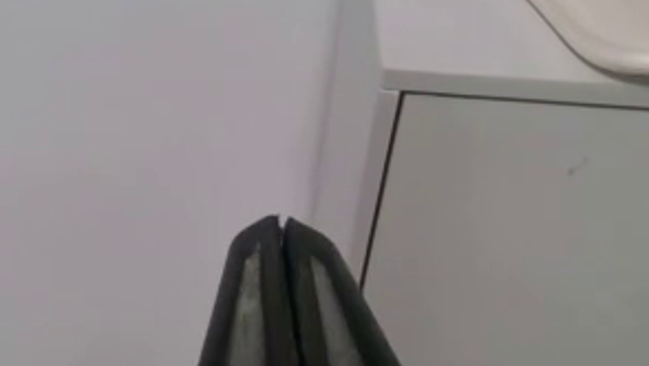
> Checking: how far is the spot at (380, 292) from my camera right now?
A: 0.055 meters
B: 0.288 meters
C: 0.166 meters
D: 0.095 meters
B
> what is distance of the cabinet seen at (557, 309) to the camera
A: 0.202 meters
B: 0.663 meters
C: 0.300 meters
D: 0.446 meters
C
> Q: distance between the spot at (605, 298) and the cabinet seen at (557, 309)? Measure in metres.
0.018 meters.
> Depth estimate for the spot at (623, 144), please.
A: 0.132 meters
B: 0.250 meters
B
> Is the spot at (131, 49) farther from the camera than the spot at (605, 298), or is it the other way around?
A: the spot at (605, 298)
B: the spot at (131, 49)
B
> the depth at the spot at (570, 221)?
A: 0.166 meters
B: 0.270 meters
B
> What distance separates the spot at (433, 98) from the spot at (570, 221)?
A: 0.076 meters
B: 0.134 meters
A
